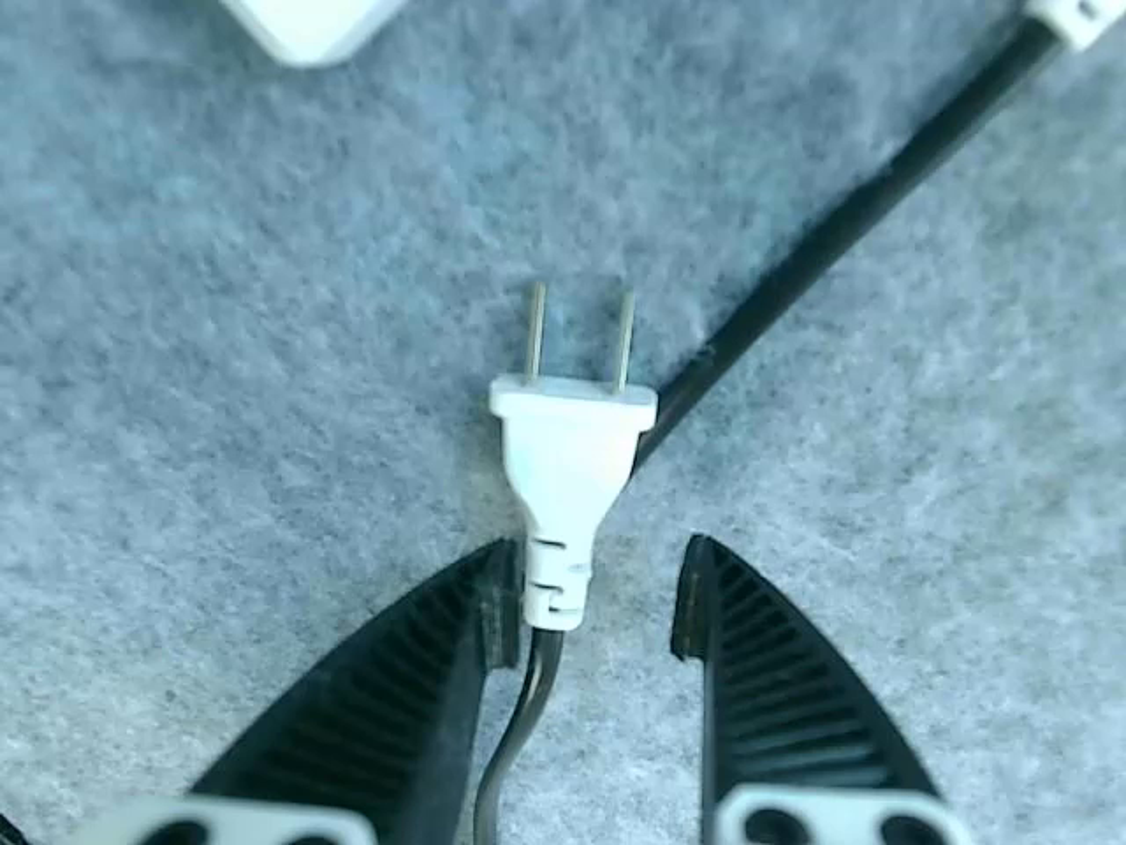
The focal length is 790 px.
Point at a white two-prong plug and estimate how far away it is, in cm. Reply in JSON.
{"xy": [572, 430], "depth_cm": 11.1}
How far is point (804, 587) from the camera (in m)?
0.140
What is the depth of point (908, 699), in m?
0.151
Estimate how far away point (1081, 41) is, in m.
0.099
